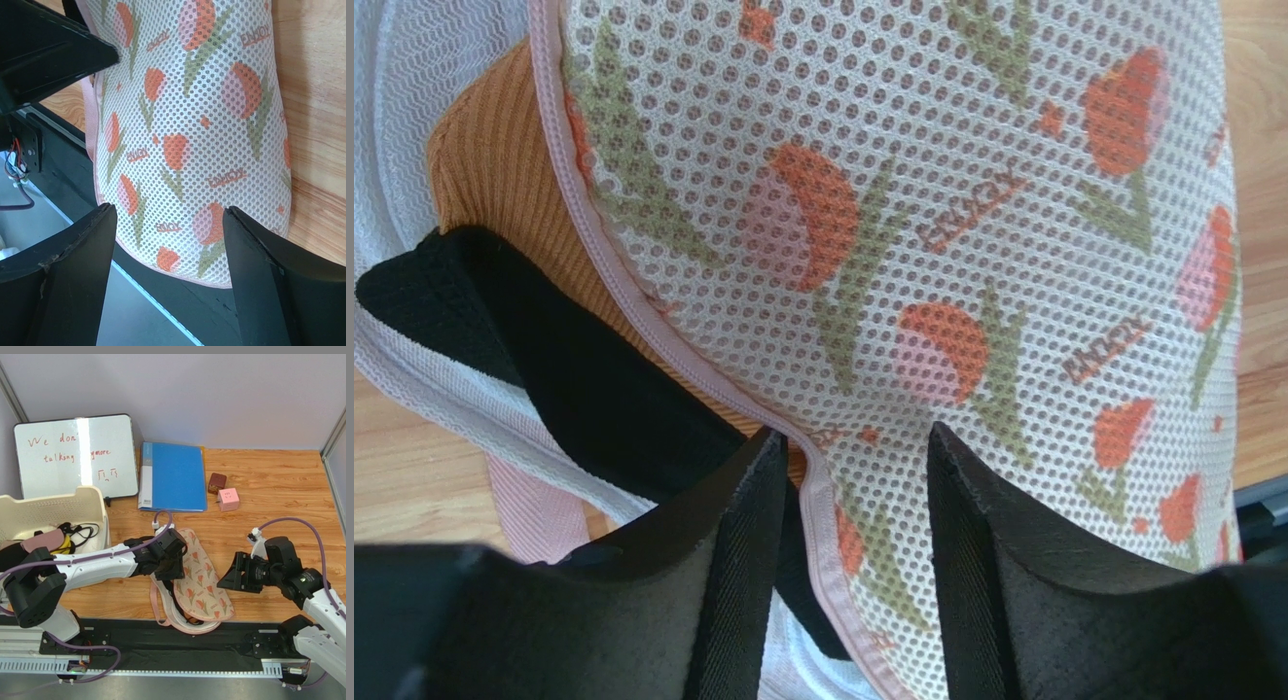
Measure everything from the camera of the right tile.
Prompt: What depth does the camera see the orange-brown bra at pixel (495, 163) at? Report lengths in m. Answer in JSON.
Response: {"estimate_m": 0.111}

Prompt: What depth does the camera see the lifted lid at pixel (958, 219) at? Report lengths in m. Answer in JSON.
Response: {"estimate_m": 0.126}

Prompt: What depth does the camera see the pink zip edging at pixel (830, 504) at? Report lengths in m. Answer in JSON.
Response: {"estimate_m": 0.148}

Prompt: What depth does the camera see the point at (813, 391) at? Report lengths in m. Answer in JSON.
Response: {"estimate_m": 0.134}

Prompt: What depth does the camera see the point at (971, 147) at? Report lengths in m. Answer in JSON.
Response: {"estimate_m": 0.122}

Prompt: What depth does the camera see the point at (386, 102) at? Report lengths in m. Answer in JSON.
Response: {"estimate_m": 0.119}

